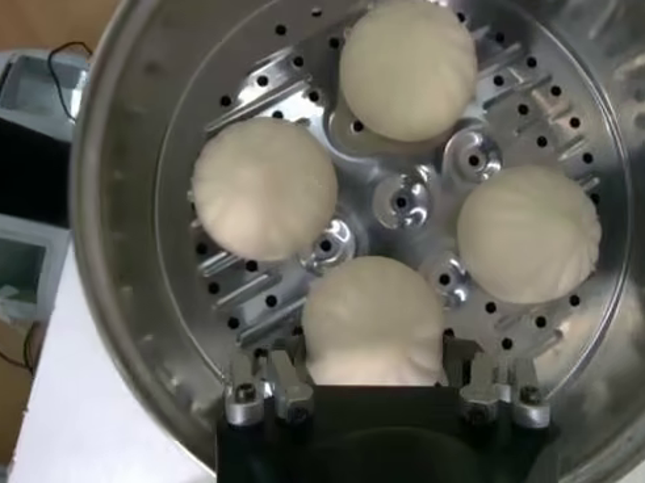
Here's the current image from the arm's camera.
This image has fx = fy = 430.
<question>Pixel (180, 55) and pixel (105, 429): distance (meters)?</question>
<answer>~0.329 m</answer>
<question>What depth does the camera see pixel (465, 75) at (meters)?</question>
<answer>The depth is 0.218 m.</answer>
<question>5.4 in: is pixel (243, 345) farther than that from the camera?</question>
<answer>yes</answer>
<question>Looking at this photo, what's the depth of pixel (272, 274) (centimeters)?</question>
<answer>Depth: 25.1 cm.</answer>
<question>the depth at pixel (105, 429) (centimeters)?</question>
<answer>39.0 cm or so.</answer>
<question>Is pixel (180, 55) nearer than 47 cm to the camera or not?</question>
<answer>yes</answer>
